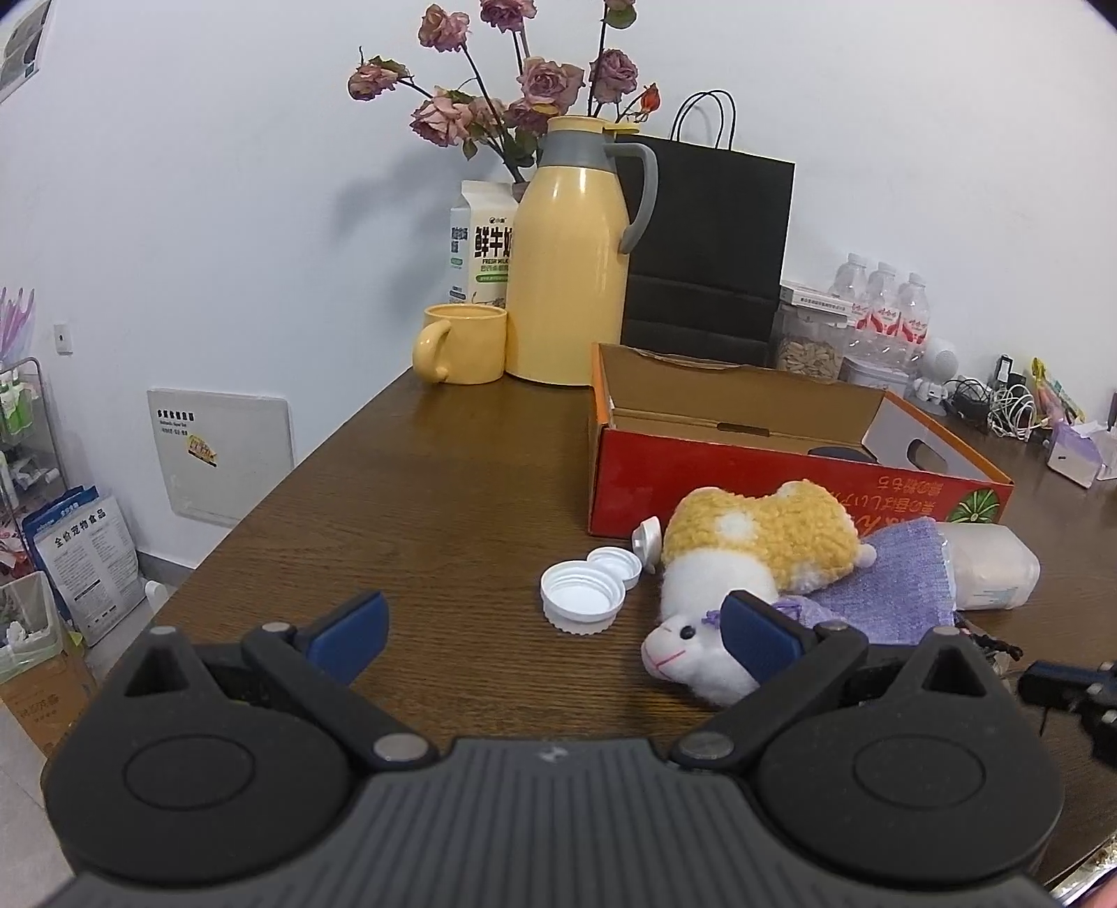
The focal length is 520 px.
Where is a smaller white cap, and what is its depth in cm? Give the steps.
Location: (649, 534)
Edges: (647, 520), (647, 571)
Span in the image = 571 - 520 = 51 px
Real span ≈ 2.9 cm
Distance from the camera = focal length × real span / span in the image = 520 × 2.9 / 51 = 29.6 cm
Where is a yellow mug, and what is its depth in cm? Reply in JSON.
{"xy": [459, 345], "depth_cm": 54.4}
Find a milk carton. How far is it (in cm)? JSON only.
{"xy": [482, 216], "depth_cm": 58.3}
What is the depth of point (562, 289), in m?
0.539
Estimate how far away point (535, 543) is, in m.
0.307
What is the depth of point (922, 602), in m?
0.199
